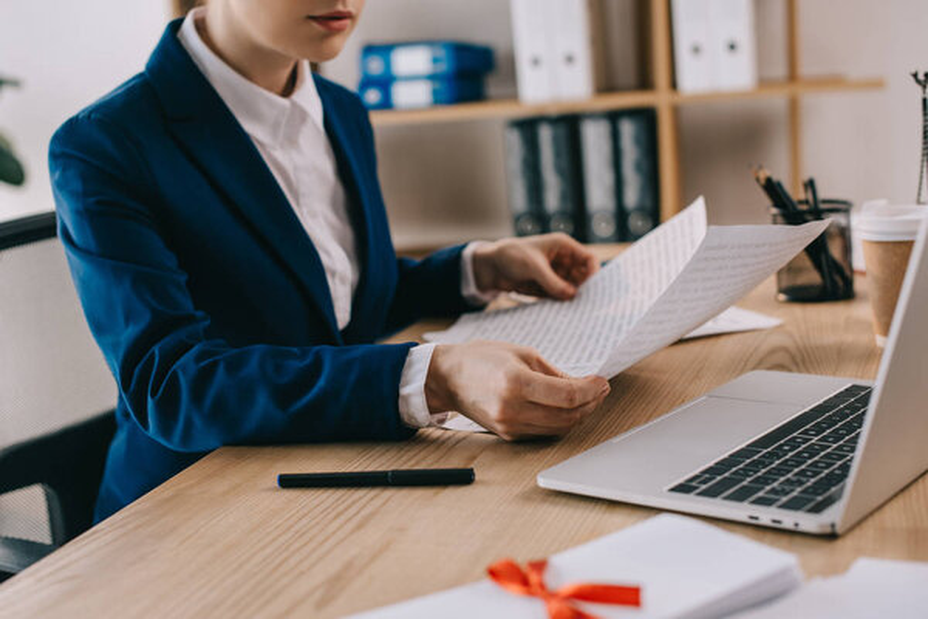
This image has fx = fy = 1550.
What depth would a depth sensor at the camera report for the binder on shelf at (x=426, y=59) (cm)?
285
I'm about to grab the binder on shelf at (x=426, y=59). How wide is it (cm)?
7
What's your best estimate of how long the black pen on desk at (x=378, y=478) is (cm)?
16
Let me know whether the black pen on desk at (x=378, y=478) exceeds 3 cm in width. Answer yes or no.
no
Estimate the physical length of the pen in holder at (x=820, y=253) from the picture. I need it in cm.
16
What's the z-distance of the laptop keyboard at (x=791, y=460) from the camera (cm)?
119
